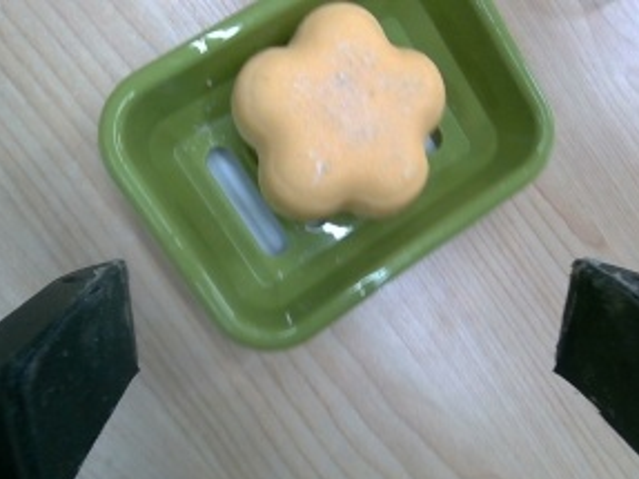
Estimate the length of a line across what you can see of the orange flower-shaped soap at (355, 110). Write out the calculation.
True size ≈ 5.5 cm
Edge pixels: (262, 181), (426, 58)
Size in pixels = √((426 - 262)² + (181 - 58)²) = 205 px
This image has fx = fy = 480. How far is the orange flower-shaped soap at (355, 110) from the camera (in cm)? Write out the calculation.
Depth = focal length · true size / size in pixels = 480 · 5.5 / 205 = 12.9 cm
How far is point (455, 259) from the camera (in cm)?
18.8
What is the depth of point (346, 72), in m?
0.126
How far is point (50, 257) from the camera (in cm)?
16.3
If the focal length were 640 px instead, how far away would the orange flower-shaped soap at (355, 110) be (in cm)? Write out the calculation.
Depth = focal length · true size / size in pixels = 640 · 5.5 / 205 = 17.2 cm
